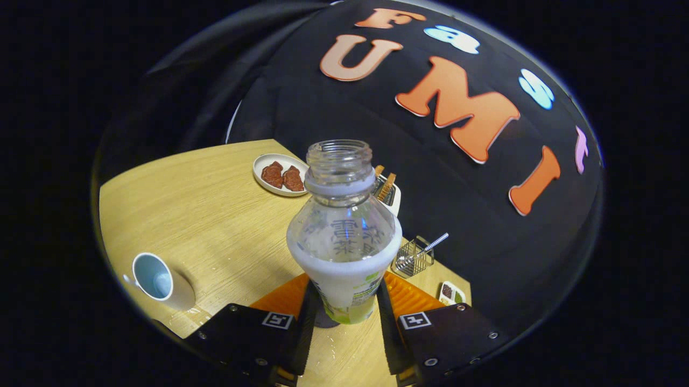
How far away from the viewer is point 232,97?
59.0 cm

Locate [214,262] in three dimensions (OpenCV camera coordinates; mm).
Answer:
(-237, 126, 224)

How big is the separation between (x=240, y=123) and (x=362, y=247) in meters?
1.046

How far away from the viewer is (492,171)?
39.4 centimetres

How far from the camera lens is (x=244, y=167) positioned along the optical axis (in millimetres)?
451

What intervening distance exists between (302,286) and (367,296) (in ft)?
0.156

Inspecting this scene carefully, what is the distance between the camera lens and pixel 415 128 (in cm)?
45.5

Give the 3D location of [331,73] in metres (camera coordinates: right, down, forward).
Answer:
(-0.066, -0.544, 0.488)

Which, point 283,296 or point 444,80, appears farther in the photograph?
point 444,80

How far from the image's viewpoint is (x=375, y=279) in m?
0.088

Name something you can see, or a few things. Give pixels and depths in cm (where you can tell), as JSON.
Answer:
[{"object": "small dish", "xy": [451, 293], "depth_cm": 40.9}, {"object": "white plate", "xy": [281, 174], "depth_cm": 49.9}, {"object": "small white tray", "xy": [389, 191]}, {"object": "metal utensil", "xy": [415, 255], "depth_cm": 41.1}, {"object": "white cup", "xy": [159, 282]}, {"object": "coaster", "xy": [325, 321]}]

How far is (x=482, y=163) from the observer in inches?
15.81

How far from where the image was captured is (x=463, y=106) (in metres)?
0.360

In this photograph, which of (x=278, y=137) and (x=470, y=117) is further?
(x=278, y=137)

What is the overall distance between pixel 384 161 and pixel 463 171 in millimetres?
252

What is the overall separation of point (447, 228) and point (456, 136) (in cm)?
33.9

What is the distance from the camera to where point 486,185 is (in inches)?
16.40

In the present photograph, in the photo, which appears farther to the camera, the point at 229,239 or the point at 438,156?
the point at 438,156
